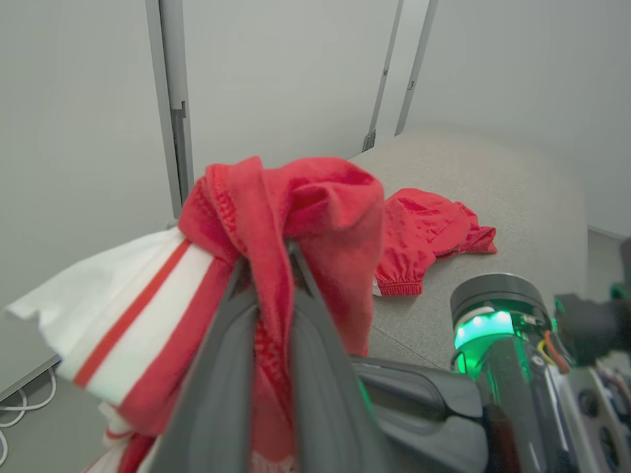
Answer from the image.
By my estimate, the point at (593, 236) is 1.350 m from the camera.
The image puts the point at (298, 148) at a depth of 1.085 m.
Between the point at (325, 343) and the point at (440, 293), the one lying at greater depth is the point at (440, 293).
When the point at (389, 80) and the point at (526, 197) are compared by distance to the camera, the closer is the point at (526, 197).
